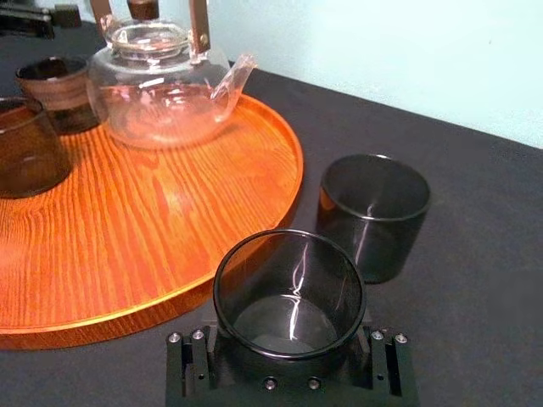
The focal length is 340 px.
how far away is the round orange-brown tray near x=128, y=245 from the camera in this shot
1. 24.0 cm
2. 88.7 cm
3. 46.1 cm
1. 24.0 cm
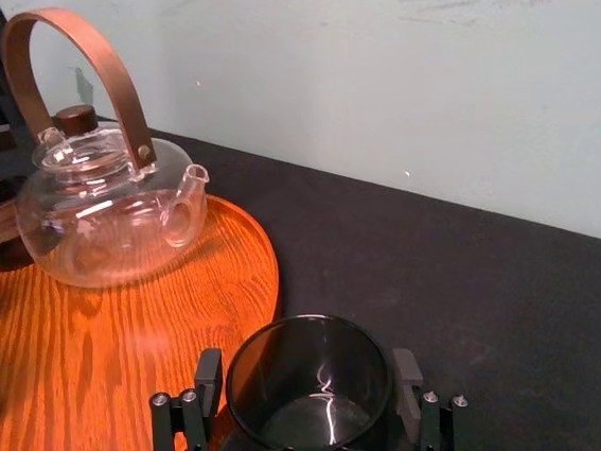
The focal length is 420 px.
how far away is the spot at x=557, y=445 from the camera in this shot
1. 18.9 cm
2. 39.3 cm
1. 18.9 cm
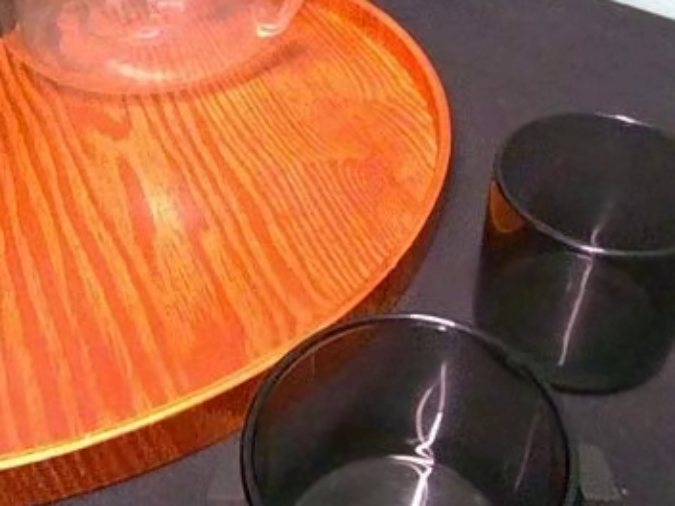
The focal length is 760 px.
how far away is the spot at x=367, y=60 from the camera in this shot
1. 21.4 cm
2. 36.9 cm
2. 36.9 cm
